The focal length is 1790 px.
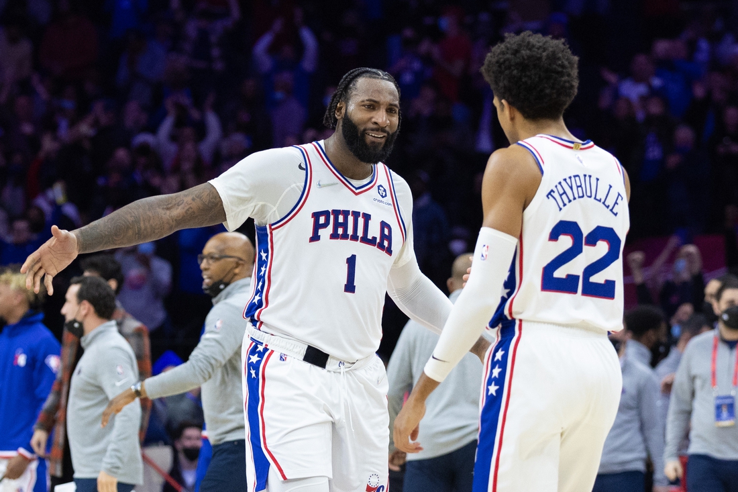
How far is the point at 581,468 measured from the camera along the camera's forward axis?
649 centimetres

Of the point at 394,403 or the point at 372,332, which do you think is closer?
the point at 372,332

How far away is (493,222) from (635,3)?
24319 mm

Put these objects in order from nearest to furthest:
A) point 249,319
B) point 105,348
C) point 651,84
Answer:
point 249,319 < point 105,348 < point 651,84

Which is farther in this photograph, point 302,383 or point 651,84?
point 651,84

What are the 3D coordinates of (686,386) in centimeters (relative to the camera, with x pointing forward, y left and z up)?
(1499, -265, -117)

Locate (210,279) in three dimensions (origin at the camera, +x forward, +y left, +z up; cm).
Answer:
(1198, 106, -22)

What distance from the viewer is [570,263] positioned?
6.42 metres

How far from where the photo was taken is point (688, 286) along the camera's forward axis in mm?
21109

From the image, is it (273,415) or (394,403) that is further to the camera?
(394,403)

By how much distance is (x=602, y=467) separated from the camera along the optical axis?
14.0 metres

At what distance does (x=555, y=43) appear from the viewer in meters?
6.74

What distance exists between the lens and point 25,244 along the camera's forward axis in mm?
23687

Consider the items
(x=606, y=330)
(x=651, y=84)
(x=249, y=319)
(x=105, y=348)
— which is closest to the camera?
(x=606, y=330)

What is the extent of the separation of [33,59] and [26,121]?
8.61 ft

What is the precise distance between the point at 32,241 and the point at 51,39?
7.22 m

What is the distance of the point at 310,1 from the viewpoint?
31766mm

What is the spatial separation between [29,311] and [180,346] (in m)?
3.99

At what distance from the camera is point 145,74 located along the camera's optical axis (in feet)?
95.6

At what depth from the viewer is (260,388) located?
7.46 m

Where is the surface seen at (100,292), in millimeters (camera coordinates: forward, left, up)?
(13305, 1992, -348)

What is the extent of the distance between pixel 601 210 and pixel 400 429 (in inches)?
44.4

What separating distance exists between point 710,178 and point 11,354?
11.8 meters
